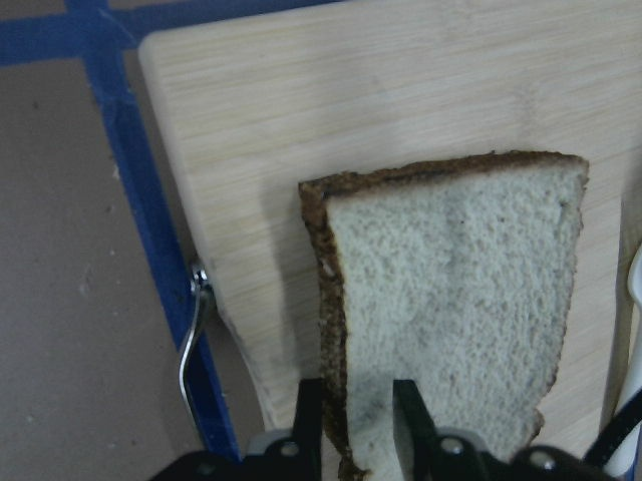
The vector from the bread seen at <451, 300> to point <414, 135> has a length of 56 mm.
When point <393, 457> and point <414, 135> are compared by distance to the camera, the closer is point <393, 457>.
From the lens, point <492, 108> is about 162 mm away.
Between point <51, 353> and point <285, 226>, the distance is 77 mm.
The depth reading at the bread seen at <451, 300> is 158 mm.
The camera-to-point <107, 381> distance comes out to 143 mm.
